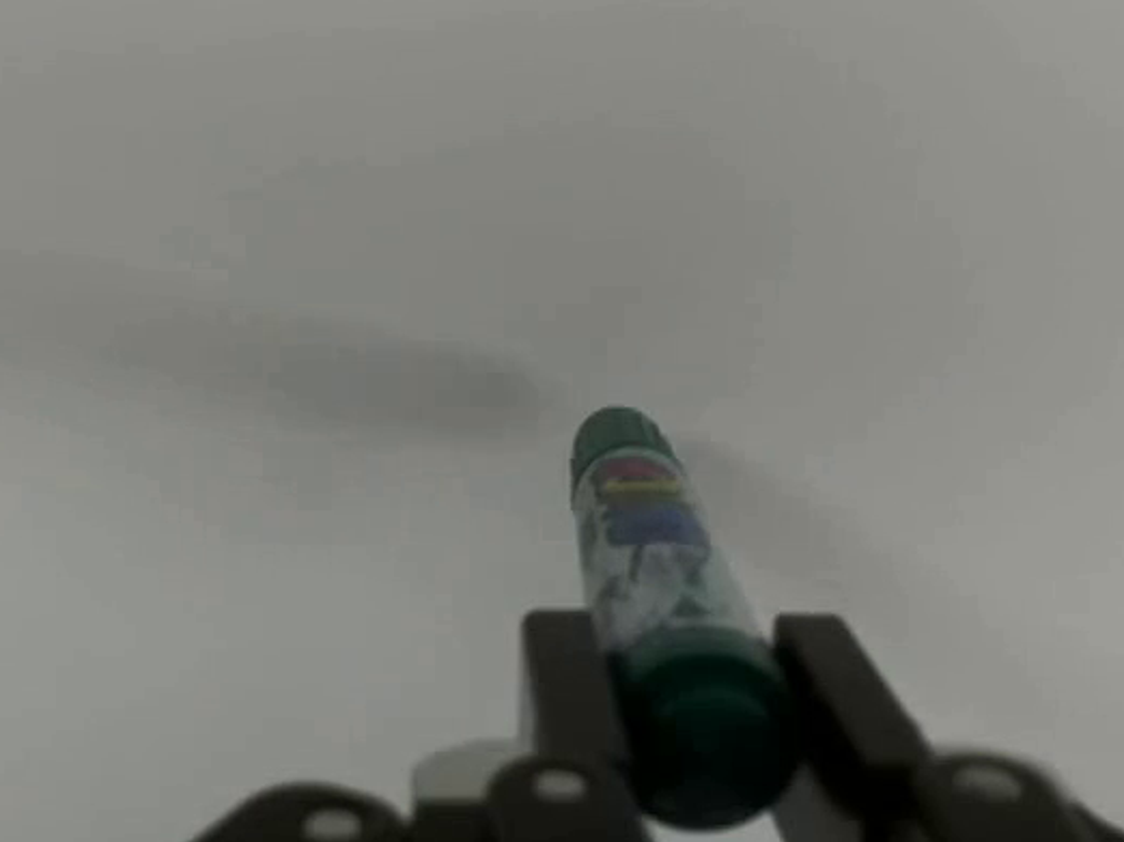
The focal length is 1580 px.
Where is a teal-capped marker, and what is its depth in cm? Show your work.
Location: (683, 638)
Opposite edges: (599, 633), (743, 598)
Size in the image = √((743 − 599)² + (633 − 598)²) = 148 px
Real size ≈ 1.6 cm
Depth = focal length × real size ÷ size in the image = 1580 × 1.6 ÷ 148 = 17.1 cm
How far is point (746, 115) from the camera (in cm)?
25.8
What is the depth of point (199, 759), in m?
0.32
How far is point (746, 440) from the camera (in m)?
0.28
